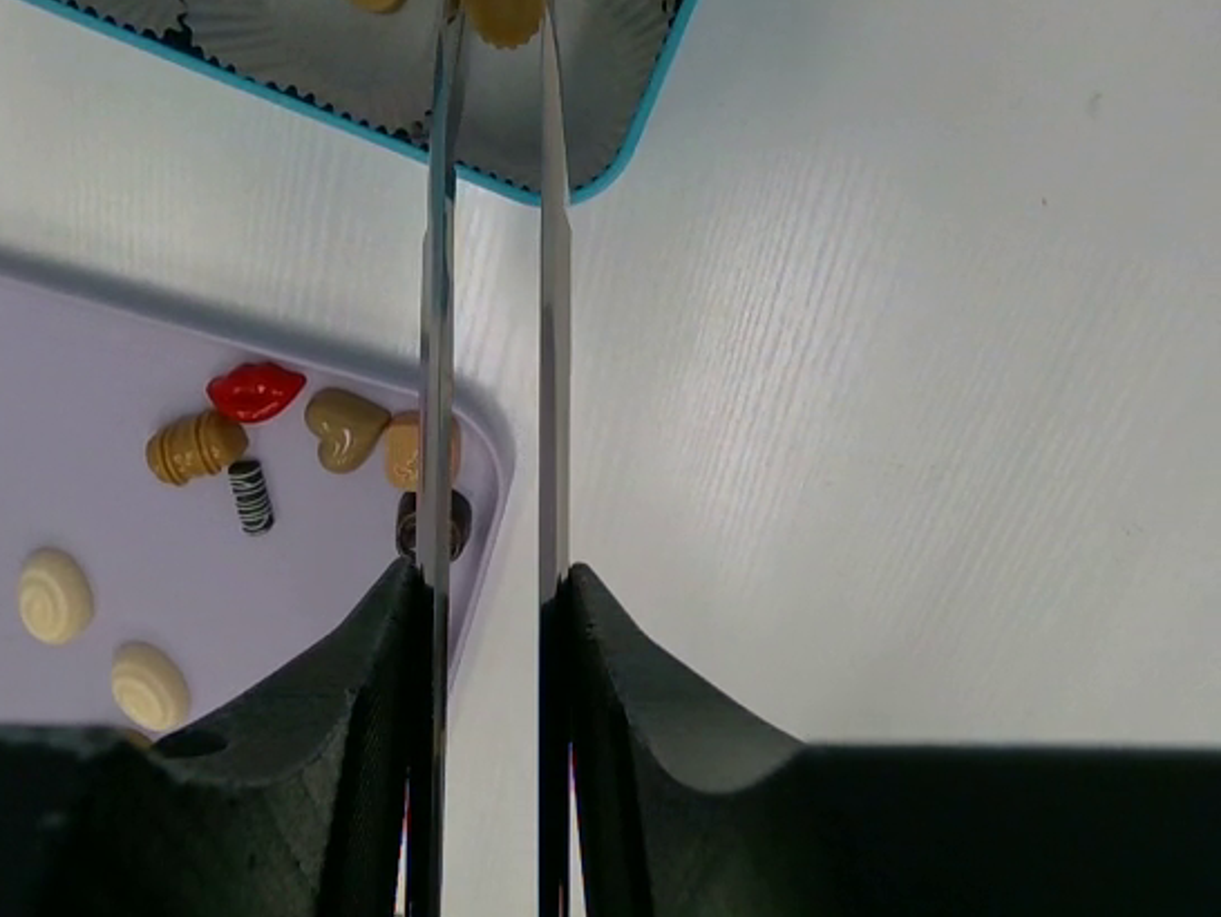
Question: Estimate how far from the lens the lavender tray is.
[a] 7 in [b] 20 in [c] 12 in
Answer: [c]

